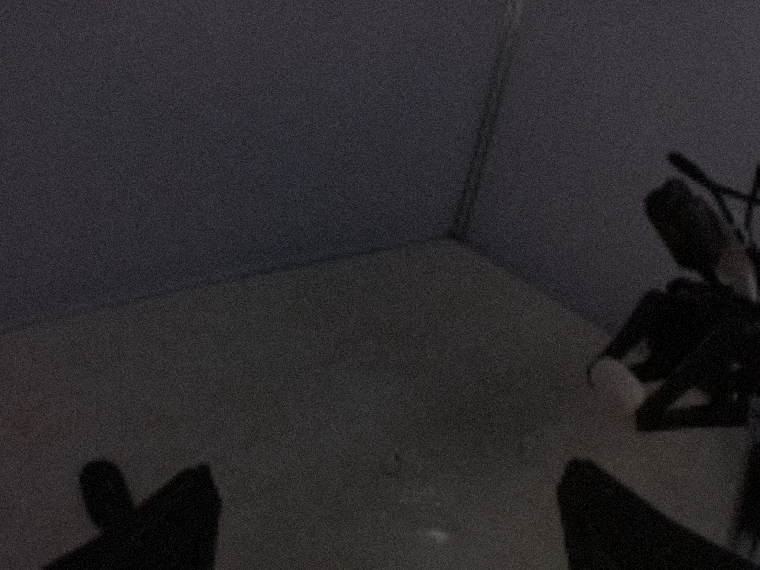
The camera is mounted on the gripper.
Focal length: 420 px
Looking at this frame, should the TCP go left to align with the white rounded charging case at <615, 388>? No.
